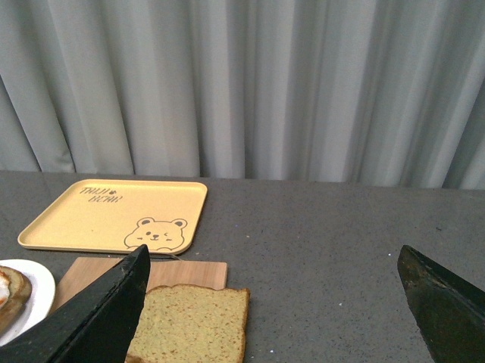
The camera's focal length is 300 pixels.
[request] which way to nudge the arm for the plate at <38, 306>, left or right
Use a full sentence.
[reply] In this image, the plate at <38, 306> sits on the gripper's left.
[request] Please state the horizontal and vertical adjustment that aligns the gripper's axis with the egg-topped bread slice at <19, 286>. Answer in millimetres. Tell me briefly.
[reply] Shift 311 mm left and 252 mm down.
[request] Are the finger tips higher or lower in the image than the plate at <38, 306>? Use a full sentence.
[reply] The finger tips are higher in the image.
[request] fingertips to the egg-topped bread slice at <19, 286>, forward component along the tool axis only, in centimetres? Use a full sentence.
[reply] The axial distance from the jaws to the egg-topped bread slice at <19, 286> is 20.4 cm.
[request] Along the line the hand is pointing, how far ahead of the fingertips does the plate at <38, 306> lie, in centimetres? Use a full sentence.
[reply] Looking down the gripper's axis, the fingertips are behind the plate at <38, 306> by 18.5 cm.
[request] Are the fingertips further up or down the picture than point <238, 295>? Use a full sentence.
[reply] The fingertips are further up in the picture.
